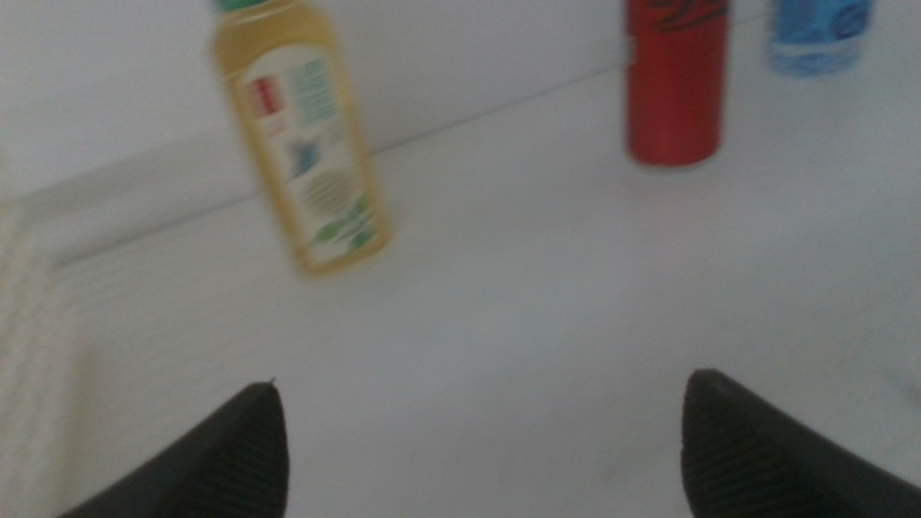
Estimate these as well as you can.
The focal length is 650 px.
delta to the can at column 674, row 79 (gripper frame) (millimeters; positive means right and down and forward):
(109, -37, 257)
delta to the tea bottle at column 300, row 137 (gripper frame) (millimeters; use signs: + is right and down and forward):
(-87, -11, 236)
